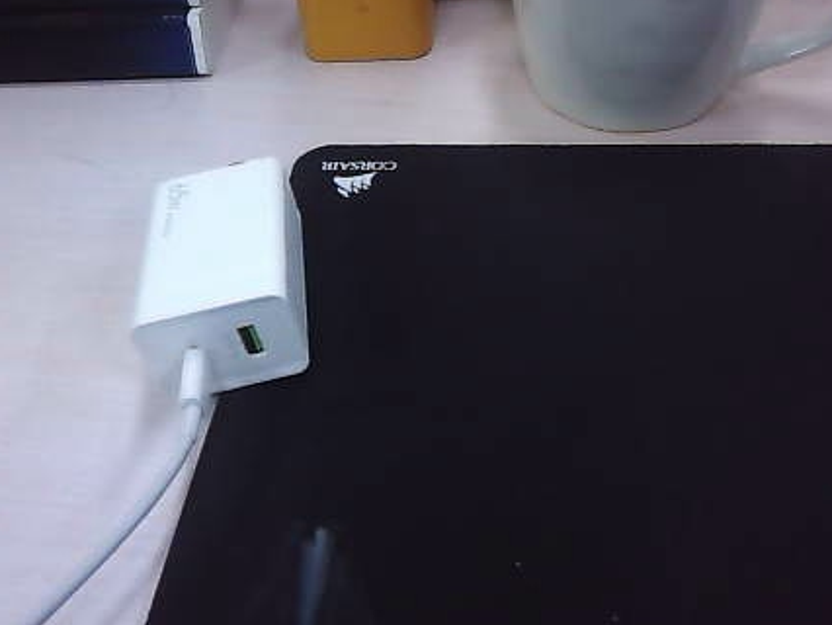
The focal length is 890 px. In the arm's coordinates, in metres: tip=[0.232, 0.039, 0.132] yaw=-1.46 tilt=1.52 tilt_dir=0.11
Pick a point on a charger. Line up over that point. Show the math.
Charger: pixel (223, 266)
Spot straight below the gripper: below the image
Error right in the image ~ -0.049 m
Error up in the image ~ 0.138 m
Image right, in the arm's axes = (cos(yaw), sin(yaw)) = (cos(-1.46), sin(-1.46)) = (0.111, -0.994)
Image up, in the arm's axes = (-sin(yaw), cos(yaw)) = (0.994, 0.111)
Move = error right * image right + error up * image up = -0.049 * (0.111, -0.994) + 0.138 * (0.994, 0.111) = (0.132, 0.064) m
New position = tip + move = (0.232, 0.039) + (0.132, 0.064) = (0.364, 0.103) m
Distance to move = sqrt(0.132**2 + 0.064**2) = 0.147 m
Lined up to begin with (within 0.02 m)? 0.147 >= 0.02, so no
